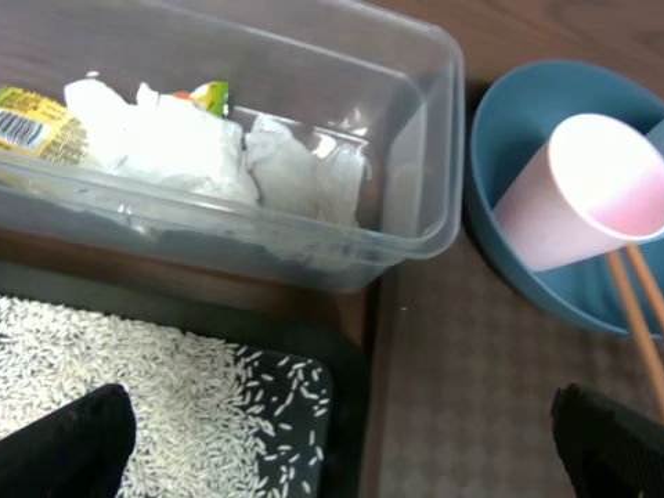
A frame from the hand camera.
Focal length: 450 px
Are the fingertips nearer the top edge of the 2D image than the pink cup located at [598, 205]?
no
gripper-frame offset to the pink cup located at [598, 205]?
right by 0.157 m, down by 0.024 m, forward by 0.188 m
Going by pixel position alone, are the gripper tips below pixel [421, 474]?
no
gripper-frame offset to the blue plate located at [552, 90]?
right by 0.158 m, up by 0.032 m, forward by 0.284 m
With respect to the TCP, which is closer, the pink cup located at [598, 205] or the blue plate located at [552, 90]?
the pink cup
